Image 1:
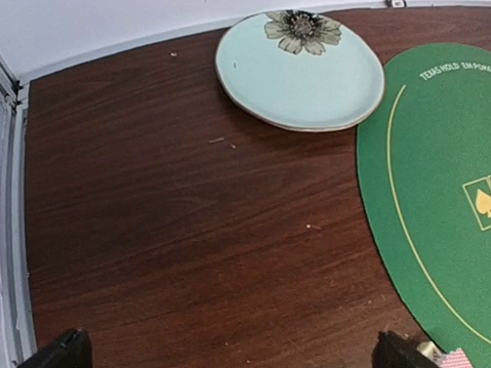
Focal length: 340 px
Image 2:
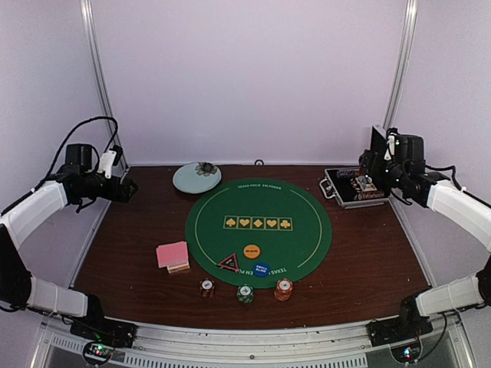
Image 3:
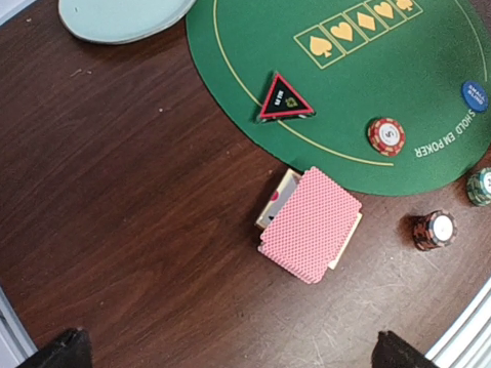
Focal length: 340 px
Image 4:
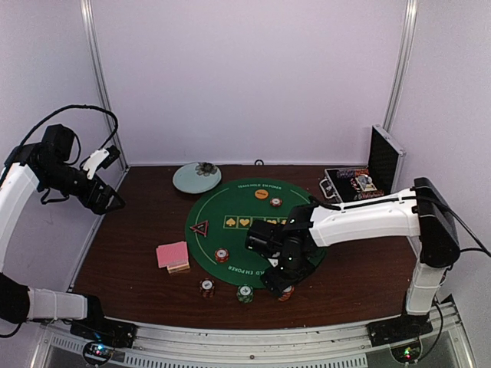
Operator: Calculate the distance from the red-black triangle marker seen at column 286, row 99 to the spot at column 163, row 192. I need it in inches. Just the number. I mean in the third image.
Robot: 6.6
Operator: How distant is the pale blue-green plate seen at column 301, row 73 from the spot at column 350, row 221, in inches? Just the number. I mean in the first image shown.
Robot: 7.2
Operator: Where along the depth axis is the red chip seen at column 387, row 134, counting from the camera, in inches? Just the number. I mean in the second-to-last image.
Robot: 14.5
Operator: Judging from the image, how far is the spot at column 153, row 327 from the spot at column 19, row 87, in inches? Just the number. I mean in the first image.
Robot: 15.2
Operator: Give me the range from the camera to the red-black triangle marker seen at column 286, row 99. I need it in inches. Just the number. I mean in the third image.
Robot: 14.7
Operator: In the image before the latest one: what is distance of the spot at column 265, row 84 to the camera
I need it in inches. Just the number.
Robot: 15.2
